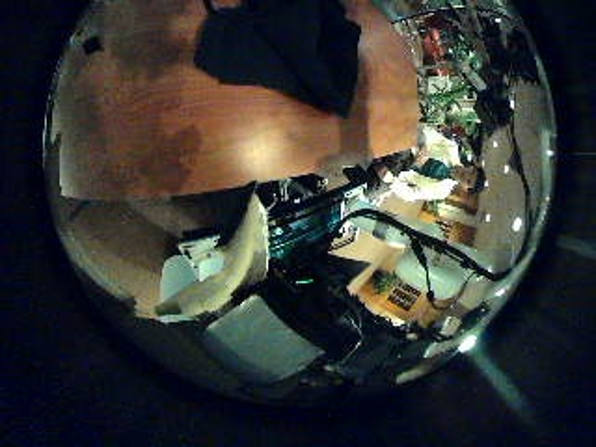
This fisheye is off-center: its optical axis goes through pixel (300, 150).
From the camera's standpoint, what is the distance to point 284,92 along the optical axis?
0.240 m

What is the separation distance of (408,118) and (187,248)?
924mm

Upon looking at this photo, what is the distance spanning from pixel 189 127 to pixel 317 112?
0.764ft

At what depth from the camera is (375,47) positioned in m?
0.372

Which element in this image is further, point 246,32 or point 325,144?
point 325,144

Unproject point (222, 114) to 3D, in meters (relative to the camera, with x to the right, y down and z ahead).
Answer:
(-0.118, -0.055, 0.194)

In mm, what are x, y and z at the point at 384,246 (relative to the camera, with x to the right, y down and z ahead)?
(2131, 2423, 2758)

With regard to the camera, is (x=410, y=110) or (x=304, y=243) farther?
(x=410, y=110)

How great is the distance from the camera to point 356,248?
199.8 centimetres

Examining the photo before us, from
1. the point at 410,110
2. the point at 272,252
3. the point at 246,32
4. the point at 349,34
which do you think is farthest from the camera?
the point at 410,110

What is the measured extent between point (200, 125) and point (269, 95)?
12.1 cm

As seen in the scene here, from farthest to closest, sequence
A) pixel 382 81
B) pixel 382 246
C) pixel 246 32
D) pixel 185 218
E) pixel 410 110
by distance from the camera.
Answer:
pixel 382 246
pixel 185 218
pixel 410 110
pixel 382 81
pixel 246 32

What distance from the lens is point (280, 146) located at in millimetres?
252

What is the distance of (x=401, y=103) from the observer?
500 mm

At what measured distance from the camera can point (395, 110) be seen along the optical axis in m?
0.475

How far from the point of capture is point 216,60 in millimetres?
162

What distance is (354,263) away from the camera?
0.347 meters

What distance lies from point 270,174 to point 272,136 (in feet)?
0.219

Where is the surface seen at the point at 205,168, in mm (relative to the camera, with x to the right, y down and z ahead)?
(-144, 27, 190)

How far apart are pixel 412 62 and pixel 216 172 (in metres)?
1.027

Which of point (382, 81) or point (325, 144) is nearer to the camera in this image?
point (325, 144)

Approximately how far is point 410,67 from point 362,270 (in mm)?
932

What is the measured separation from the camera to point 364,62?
34.7 centimetres
